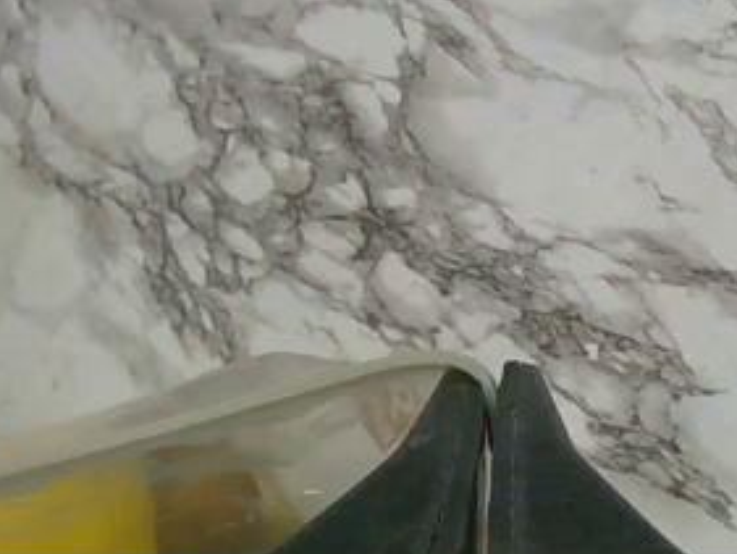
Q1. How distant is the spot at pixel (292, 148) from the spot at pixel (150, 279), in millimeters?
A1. About 88 millimeters.

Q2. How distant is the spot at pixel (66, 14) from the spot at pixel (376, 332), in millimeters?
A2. About 234 millimeters.

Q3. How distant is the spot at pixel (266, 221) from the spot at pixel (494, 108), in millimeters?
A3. About 122 millimeters.

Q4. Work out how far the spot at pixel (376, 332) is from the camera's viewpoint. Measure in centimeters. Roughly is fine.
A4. About 44 centimeters.

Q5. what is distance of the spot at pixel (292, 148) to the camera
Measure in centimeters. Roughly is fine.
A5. About 49 centimeters.

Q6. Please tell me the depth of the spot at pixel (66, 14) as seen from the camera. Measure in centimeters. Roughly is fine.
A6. About 53 centimeters.

